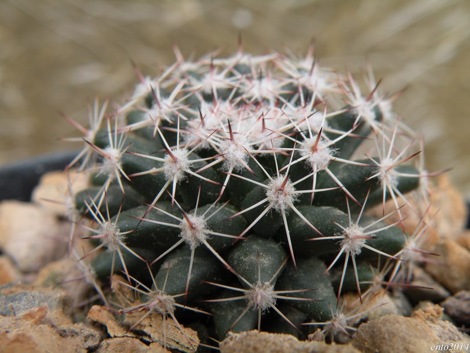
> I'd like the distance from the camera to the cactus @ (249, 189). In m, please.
0.056 m.
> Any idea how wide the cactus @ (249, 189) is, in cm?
3.3 cm.
